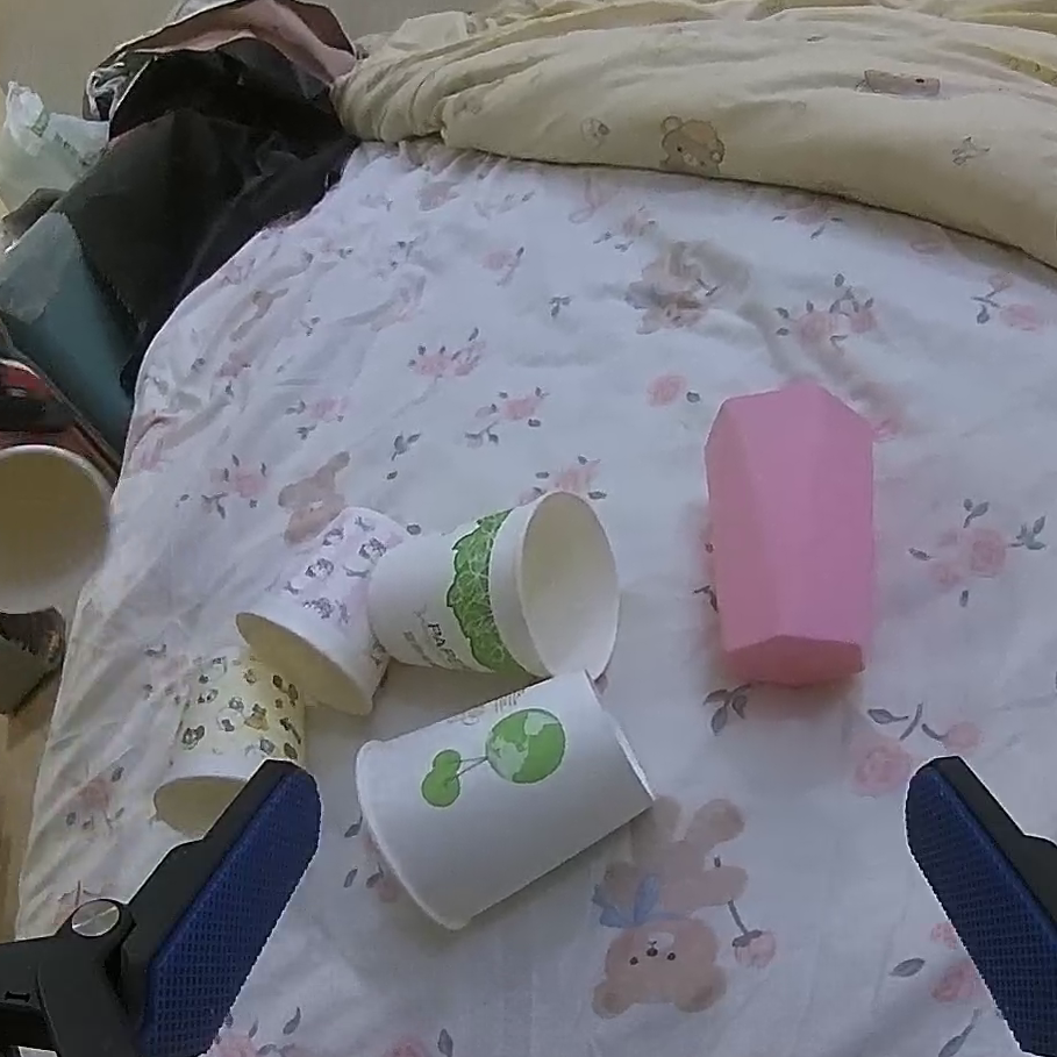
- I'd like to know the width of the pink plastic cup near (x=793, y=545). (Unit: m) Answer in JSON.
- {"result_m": 0.06}
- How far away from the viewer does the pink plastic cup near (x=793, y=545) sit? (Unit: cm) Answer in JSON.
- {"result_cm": 23}
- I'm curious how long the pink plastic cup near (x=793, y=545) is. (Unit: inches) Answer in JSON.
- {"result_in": 4}
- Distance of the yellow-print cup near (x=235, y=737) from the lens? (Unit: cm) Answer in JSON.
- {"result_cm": 24}
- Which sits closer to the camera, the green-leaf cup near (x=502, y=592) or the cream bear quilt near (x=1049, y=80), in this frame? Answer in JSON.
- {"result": "green-leaf cup"}
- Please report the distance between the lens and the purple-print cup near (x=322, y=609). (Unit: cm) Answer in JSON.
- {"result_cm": 26}
